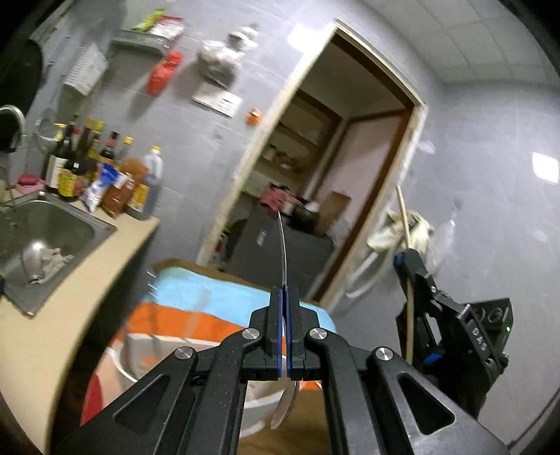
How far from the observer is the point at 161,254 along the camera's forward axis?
784mm

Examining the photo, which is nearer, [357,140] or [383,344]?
[383,344]

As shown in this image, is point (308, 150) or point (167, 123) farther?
point (308, 150)

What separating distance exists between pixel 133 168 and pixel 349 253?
108.5cm

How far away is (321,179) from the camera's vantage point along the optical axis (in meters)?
2.090

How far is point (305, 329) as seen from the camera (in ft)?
0.286

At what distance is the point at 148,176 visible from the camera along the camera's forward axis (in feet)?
1.975

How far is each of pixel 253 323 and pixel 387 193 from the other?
1.153 m

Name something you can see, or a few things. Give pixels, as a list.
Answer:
- doorway (315, 196)
- white utensil basket (140, 364)
- metal spoon (284, 252)
- steel sink (46, 231)
- chopstick (403, 214)

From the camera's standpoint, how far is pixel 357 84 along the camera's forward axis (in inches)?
60.08

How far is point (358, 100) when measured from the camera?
1.766 metres

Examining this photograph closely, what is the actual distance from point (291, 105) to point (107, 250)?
2.181 m

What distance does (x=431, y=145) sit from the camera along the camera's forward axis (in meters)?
0.961

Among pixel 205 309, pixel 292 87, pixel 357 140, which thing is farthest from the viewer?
pixel 357 140

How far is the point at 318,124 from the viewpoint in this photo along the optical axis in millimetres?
2099

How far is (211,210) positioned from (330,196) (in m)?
1.194

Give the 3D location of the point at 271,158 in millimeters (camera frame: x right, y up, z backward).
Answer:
(-94, 793, -2076)

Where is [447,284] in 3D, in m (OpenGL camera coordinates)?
(0.710, -0.204, -0.695)
